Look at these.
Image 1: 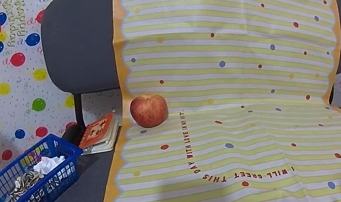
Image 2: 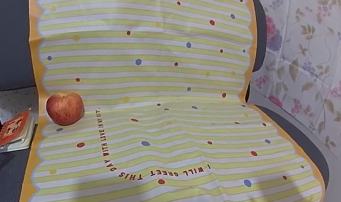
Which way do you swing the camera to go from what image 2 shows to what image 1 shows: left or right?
left
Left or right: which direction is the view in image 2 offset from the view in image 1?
right
